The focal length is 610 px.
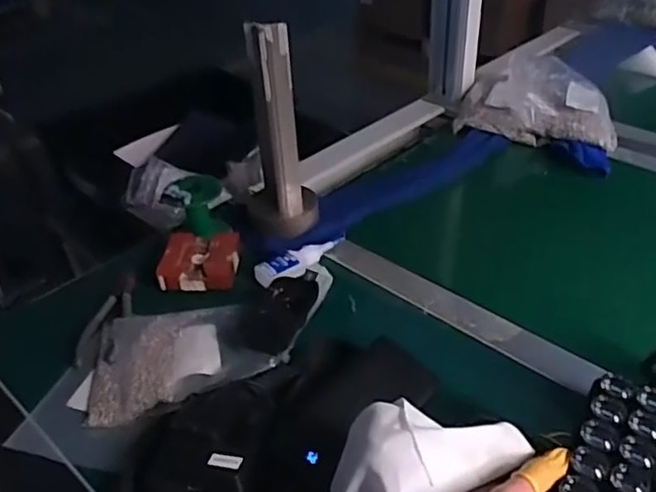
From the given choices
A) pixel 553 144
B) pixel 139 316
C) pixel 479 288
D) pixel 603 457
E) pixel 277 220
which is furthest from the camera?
pixel 479 288

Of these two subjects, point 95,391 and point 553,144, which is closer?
point 95,391

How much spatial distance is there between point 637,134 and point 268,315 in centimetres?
63.4

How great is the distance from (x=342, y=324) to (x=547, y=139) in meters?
0.473

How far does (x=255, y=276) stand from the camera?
673mm

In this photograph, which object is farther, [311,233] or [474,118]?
[474,118]

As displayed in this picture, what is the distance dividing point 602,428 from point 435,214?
78.0 cm

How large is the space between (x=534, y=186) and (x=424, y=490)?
72.1 cm

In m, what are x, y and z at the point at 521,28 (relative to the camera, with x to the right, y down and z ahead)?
(0.771, -0.866, 2.430)

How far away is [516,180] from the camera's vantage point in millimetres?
990

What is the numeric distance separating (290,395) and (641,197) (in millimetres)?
620

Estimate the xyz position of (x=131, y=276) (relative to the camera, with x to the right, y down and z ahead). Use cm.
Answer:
(-21.2, 3.4, 67.3)

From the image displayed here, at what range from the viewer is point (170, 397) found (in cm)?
55.8

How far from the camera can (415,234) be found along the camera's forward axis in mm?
1138

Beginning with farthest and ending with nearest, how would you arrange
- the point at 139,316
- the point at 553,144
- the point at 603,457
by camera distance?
the point at 553,144
the point at 139,316
the point at 603,457

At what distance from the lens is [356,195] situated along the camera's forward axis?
0.843 meters

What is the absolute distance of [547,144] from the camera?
2.937 ft

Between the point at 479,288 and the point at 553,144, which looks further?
the point at 479,288

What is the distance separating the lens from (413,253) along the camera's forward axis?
1.147m

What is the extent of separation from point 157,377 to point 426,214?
0.682 metres

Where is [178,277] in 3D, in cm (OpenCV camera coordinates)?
(-16.1, 3.4, 66.7)

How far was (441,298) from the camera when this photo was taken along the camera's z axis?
641 millimetres

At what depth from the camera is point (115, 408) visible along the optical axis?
0.545 m
